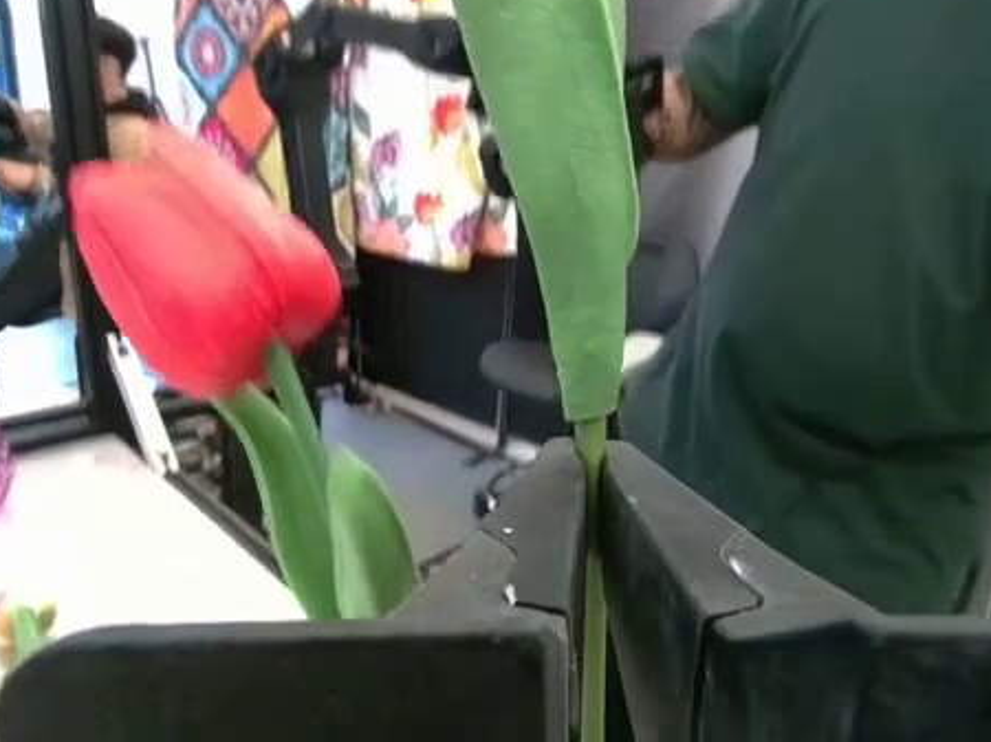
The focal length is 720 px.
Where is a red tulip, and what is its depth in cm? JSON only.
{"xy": [212, 269], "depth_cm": 10.8}
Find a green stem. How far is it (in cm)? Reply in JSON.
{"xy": [593, 426], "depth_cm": 10.0}
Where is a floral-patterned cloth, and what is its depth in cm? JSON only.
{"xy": [432, 221], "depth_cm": 266.4}
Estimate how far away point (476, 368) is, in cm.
284.7
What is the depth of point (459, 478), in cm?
250.1
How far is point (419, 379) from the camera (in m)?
3.016
